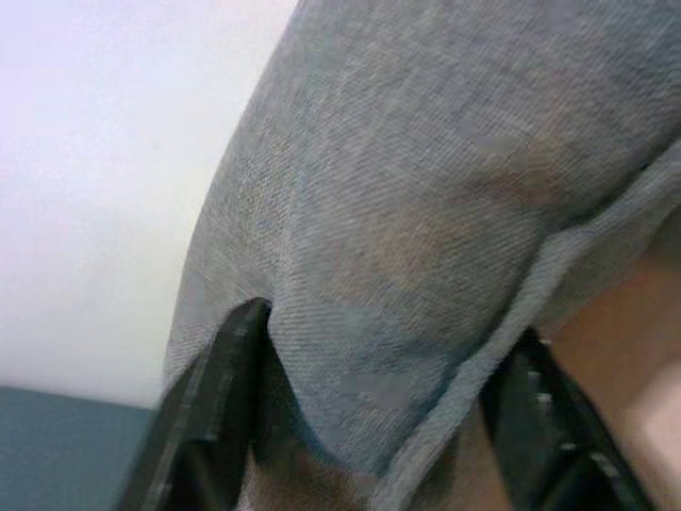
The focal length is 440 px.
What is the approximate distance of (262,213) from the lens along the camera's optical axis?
11.2cm

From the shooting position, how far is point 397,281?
0.077 m

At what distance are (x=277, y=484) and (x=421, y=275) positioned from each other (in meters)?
0.060

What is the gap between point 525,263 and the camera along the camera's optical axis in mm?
76

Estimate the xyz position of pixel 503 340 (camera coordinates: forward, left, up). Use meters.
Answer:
(0.078, -0.028, -0.015)

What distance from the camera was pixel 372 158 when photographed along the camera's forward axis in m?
0.079

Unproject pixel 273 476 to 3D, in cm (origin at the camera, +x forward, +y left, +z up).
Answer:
(9.6, 1.6, -4.9)

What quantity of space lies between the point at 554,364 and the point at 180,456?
0.064 metres

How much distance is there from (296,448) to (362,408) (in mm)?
20

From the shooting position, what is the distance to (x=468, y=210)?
0.074 metres

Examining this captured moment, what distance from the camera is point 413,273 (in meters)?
0.077

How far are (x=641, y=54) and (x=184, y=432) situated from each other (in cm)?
9.1

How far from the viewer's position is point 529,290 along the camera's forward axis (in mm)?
77

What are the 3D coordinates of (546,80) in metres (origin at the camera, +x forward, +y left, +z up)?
(0.069, -0.032, 0.028)

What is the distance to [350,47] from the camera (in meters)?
0.092

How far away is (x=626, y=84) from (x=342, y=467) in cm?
8.6

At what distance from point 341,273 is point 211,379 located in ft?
0.098

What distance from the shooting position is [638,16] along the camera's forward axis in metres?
0.066

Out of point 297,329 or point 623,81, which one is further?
point 297,329
